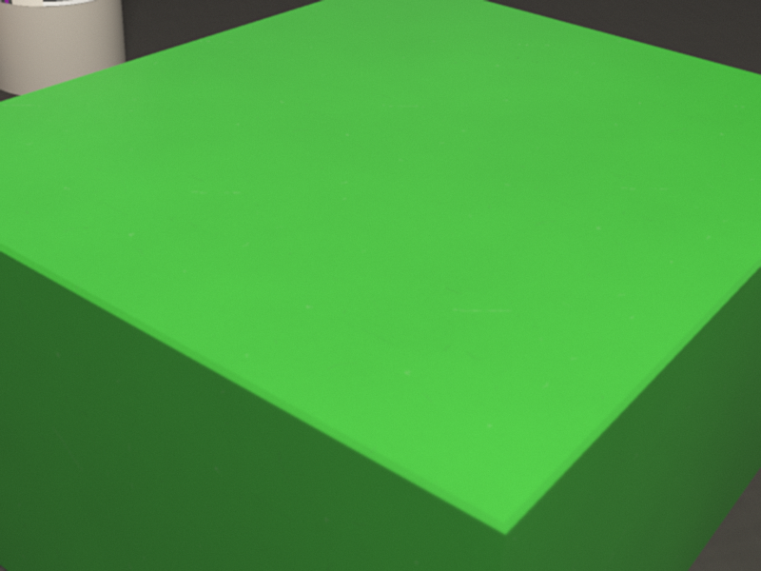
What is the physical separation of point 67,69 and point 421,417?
354 millimetres

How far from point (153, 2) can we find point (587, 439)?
19.30 inches

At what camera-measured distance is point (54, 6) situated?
1.420ft

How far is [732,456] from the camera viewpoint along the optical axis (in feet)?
0.76

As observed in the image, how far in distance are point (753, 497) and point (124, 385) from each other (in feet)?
0.56

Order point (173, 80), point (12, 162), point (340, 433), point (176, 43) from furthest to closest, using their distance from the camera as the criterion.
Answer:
point (176, 43) → point (173, 80) → point (12, 162) → point (340, 433)

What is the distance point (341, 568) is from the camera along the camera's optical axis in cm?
14.9

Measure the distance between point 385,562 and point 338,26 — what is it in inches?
6.86

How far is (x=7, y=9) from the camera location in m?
0.43

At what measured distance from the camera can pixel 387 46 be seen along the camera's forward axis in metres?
0.27

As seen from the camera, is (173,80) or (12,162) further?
(173,80)

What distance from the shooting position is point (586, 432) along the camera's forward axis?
5.57 inches

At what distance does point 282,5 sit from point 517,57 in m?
0.34

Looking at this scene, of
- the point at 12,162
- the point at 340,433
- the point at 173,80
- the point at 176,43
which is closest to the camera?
the point at 340,433

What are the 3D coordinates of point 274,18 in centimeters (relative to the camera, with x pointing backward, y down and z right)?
(-28.2, -7.2, -2.9)

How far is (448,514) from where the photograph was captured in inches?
5.14

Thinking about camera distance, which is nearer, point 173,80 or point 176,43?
point 173,80

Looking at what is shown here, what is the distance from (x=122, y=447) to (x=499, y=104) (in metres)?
0.12

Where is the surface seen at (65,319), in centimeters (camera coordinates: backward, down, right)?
(-17.0, 0.5, -5.1)

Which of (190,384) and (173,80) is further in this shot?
(173,80)

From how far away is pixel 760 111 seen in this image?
0.24 metres

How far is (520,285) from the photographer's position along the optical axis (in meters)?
0.17

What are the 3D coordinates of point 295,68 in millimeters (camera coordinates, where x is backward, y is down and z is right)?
(-252, -52, -20)
